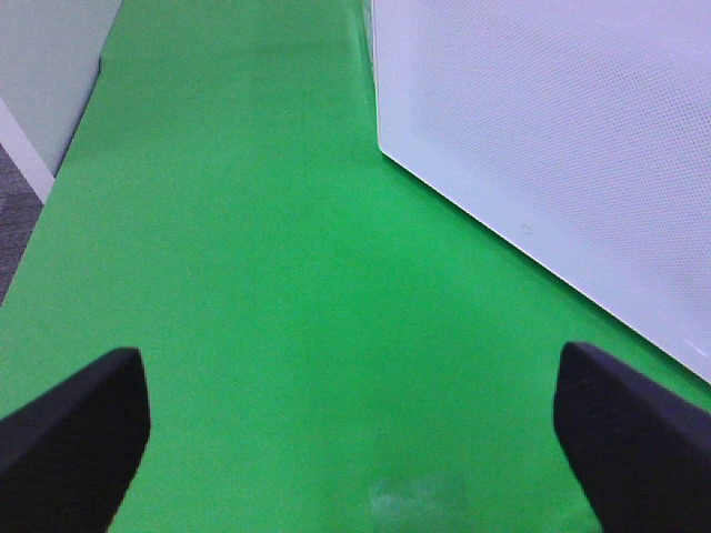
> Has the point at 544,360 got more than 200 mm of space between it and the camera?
Yes.
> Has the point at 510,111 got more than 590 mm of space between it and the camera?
No.
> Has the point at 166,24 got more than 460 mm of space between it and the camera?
Yes.
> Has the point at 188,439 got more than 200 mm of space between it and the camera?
Yes.
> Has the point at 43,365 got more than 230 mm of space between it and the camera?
Yes.
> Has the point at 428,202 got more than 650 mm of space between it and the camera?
No.
